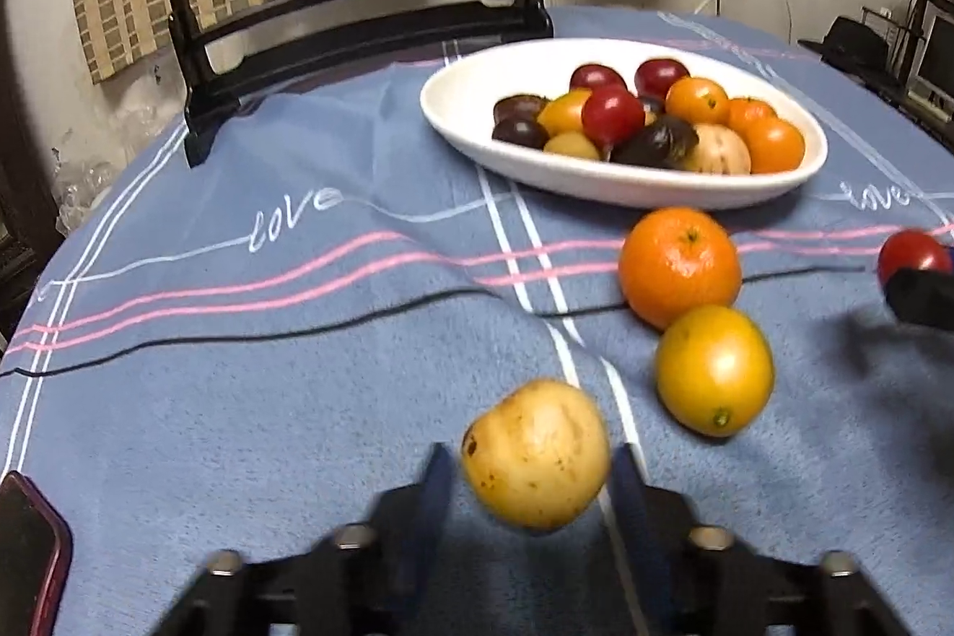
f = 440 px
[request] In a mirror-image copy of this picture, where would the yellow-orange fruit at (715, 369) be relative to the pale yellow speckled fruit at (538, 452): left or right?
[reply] left
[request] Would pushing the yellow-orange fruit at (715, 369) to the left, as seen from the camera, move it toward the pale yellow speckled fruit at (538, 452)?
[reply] yes
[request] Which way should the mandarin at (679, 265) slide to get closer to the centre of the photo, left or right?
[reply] left
